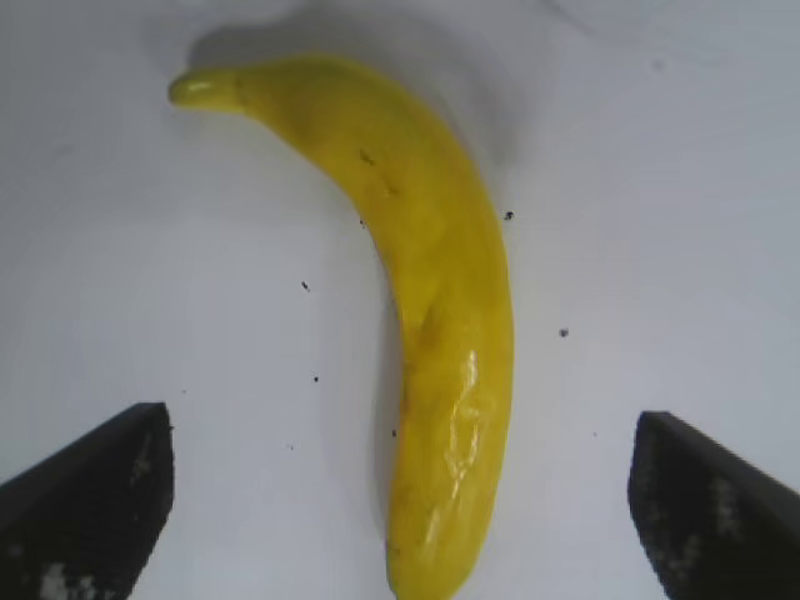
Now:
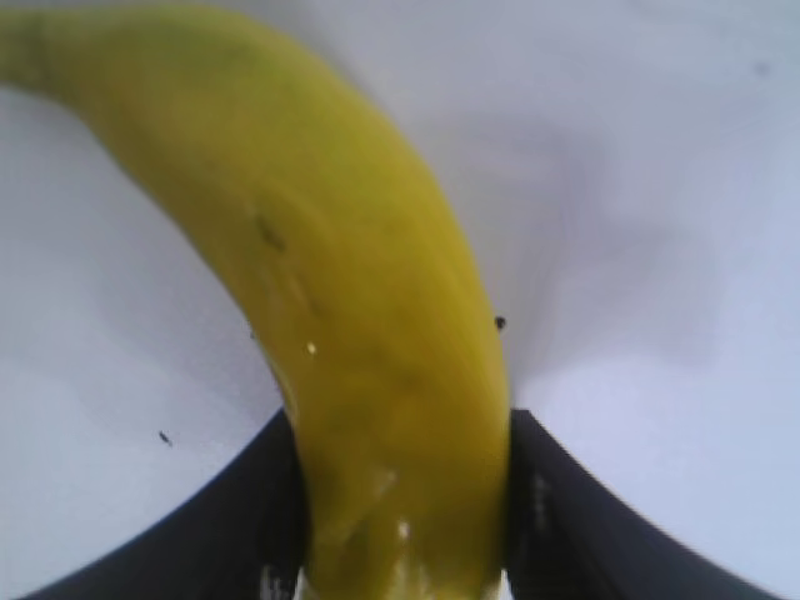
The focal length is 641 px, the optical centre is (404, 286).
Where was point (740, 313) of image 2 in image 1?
[666, 209]
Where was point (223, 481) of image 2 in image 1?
on the gripper
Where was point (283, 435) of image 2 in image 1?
on the gripper
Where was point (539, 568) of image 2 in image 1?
on the gripper
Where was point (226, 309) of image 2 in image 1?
[339, 204]
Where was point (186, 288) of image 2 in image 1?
[315, 190]
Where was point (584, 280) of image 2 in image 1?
[565, 187]
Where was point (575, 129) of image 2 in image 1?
[558, 89]
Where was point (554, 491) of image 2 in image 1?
on the gripper
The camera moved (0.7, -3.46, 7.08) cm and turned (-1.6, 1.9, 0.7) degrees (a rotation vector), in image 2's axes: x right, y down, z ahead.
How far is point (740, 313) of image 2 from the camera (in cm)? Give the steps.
Match in image 1: (666, 209)
Lens distortion: small
With the camera's turn undone = (666, 209) rotated by (1.6, -1.9, -0.7) degrees = (641, 189)
Parallax in y = 189 − 313 = -124 px
Pixels from centre = 189 − 286 = -97 px
Depth = (focal length × move down − pixels from centre × move ahead) / parallax = (641 × (-3.46) − (-97) × 7.08) / (-124) = (-2217.86 − (-686.76)) / (-124) = -1531.1 / (-124) = 12.3 cm
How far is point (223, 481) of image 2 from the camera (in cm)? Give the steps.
Match in image 1: it moves with the camera, so can't triangulate
Estimated depth ≈ 8.9 cm
